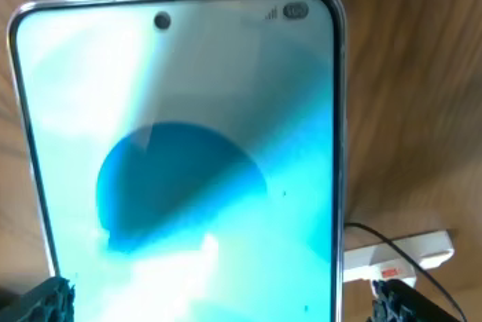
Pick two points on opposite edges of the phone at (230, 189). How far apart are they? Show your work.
Physical size ≈ 6.8 cm
Edges: (36, 189), (342, 189)
Size in the image = 342 - 36 = 306 px
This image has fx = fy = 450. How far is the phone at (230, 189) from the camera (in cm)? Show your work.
Distance = focal length · physical size / size in the image = 450 · 6.8 / 306 = 10.0 cm
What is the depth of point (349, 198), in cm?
41.5
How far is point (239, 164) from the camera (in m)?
0.092
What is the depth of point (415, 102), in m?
0.296
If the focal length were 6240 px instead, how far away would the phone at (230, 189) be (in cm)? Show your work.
Distance = focal length · physical size / size in the image = 6240 · 6.8 / 306 = 138.7 cm
